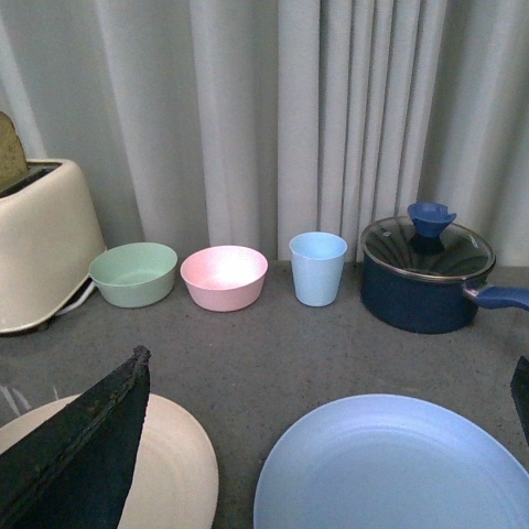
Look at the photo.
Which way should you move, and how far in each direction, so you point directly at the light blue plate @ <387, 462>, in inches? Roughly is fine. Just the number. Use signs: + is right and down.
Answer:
(+3, +11)
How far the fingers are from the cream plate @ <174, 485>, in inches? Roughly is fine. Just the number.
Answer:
12
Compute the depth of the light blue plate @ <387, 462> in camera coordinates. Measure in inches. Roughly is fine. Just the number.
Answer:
15
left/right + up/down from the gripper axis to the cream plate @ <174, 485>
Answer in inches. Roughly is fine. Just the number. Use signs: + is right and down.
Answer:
(-4, +10)
